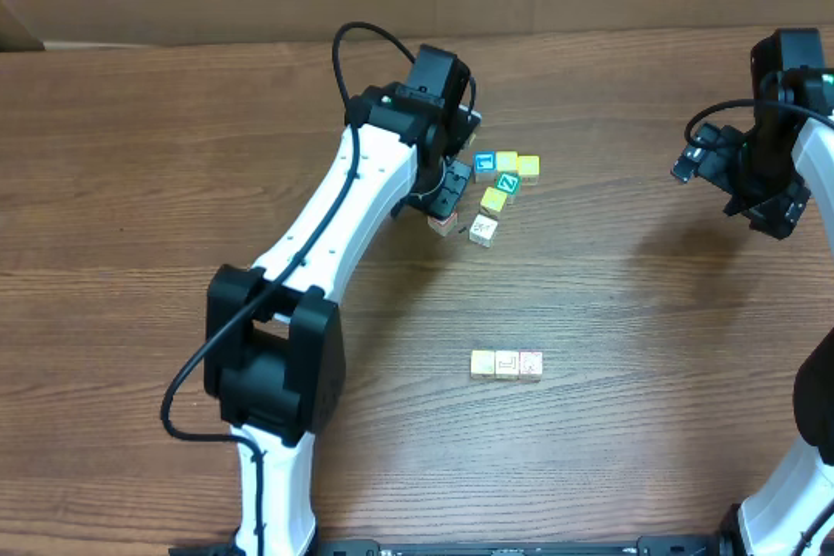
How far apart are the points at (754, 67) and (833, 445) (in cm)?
37.4
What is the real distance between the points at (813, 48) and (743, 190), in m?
0.151
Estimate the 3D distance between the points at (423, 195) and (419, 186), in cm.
3.9
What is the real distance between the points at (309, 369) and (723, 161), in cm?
50.0
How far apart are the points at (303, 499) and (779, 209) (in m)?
0.562
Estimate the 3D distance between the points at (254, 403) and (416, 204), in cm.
34.1
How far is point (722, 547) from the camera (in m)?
0.691
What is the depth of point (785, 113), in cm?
58.2
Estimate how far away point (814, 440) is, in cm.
50.9
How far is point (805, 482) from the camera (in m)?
0.564
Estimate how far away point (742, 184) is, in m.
0.723
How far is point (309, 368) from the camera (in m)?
0.499
